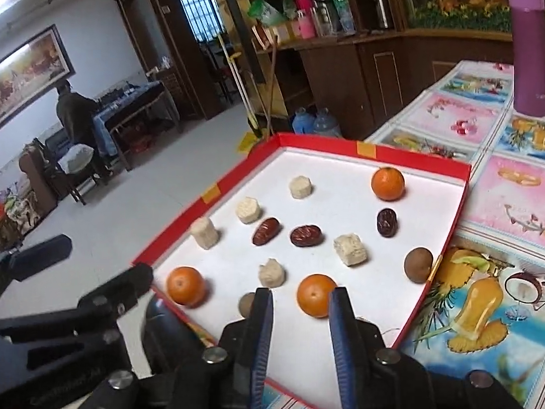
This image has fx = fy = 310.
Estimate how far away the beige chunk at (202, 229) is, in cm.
32.0
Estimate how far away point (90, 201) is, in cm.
283.0
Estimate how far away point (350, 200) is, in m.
0.315
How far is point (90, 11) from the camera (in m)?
3.171
